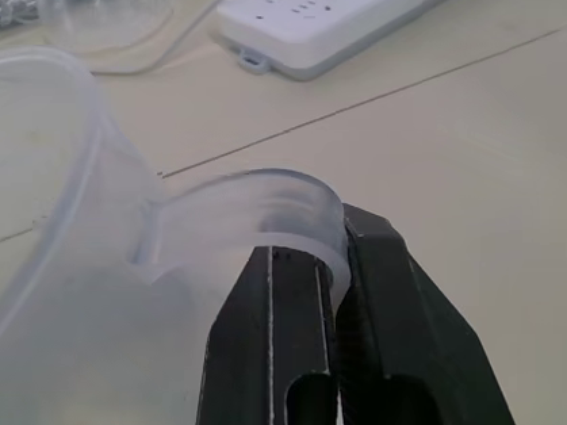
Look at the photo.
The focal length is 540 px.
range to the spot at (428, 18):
13.6 in.
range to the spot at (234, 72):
13.1 in.
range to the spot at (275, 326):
2.5 in.
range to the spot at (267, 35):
12.1 in.
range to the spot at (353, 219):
3.2 in.
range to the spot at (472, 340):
2.6 in.
